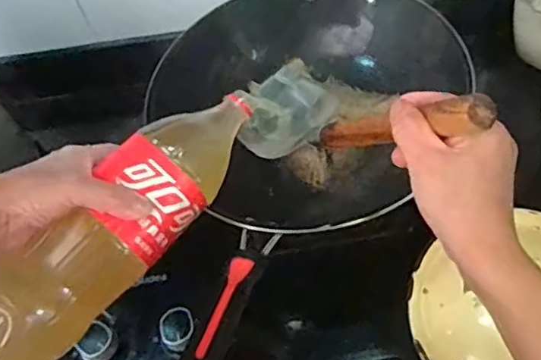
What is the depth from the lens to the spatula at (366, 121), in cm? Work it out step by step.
Edges: (238, 134), (493, 103)
Physical size parallel to the image plane ≈ 21.4 cm
Apparent size = √((493 − 238)² + (134 − 103)²) = 257 px
Focal length ≈ 590 px
Distance from the camera = focal length × physical size ÷ apparent size = 590 × 21.4 ÷ 257 = 49.1 cm
